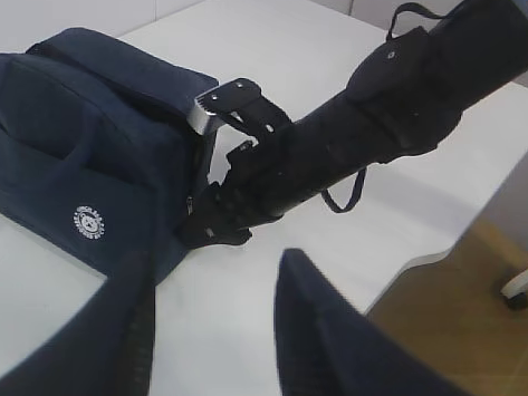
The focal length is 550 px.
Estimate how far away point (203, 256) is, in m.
0.565
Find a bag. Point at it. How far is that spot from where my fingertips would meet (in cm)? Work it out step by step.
Where the fingertips would meet: pixel (217, 306), depth: about 12.0 cm
Bag: pixel (88, 155), depth: about 44.5 cm
Forward = object depth - fingertip depth = 44.5 - 12.0 = 32.5 cm
Right of the fingertips: about -9.7 cm
Down from the fingertips: about -2.6 cm
Total distance = sqrt(forward^2 + right^2 + down^2) = sqrt(32.5^2 + (-9.7)^2 + (-2.6)^2) = 34.0 cm
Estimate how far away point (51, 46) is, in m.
0.486
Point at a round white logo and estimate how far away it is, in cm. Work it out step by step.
Position in the image: (88, 222)
Edge pixels: (76, 209), (102, 235)
Apparent size = sqrt((102 - 76)^2 + (235 - 209)^2) = 37 px
True size: about 3.2 cm
Distance = focal length * true size / apparent size = 550 * 3.2 / 37 = 47.6 cm
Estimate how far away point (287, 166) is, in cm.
43.5
